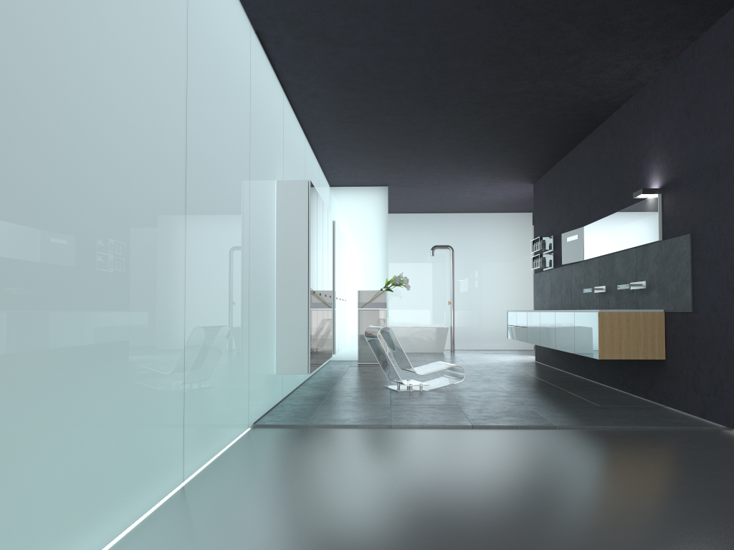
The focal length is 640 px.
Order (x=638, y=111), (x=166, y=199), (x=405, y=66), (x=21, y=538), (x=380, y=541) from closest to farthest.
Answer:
(x=21, y=538) → (x=380, y=541) → (x=166, y=199) → (x=405, y=66) → (x=638, y=111)

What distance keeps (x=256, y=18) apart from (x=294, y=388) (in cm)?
474

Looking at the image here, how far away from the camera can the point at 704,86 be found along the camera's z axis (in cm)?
620

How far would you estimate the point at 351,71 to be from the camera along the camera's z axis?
721 centimetres

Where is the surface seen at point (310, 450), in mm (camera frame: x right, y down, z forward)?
(-445, 1267, 4967)

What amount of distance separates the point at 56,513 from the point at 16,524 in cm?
27

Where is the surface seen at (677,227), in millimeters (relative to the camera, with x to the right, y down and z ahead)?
(3325, -658, 6800)

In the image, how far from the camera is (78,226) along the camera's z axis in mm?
2663

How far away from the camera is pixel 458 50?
662cm

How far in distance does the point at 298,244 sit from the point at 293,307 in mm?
721

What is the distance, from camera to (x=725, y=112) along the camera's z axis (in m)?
5.83

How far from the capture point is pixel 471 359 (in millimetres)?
13947

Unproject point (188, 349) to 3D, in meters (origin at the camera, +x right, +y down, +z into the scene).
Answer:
(-1.15, 0.40, 4.12)

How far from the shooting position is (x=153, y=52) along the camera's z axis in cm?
351

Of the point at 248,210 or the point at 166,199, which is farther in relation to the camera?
the point at 248,210

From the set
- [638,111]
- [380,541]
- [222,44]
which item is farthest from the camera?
[638,111]

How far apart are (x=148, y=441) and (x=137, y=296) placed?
0.80 meters

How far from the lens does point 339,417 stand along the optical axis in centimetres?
642

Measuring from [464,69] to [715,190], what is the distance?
2906mm

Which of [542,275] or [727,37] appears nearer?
[727,37]

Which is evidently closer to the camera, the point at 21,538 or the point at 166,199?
the point at 21,538

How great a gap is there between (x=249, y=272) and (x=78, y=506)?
3.40m

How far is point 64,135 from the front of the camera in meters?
2.55
